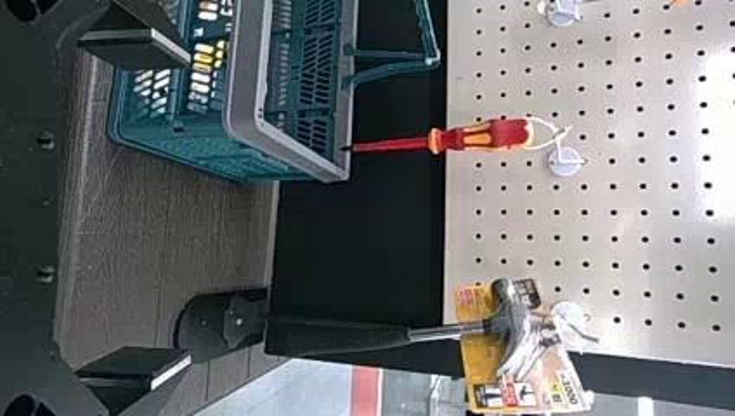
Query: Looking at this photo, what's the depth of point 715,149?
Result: Approximately 440 mm
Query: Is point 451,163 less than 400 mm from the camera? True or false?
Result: False
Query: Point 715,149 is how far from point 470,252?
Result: Approximately 308 mm
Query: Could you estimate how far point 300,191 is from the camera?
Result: Approximately 605 mm
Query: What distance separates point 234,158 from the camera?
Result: Approximately 412 mm
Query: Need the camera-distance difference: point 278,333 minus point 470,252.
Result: Approximately 83 mm
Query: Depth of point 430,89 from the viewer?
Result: Approximately 569 mm
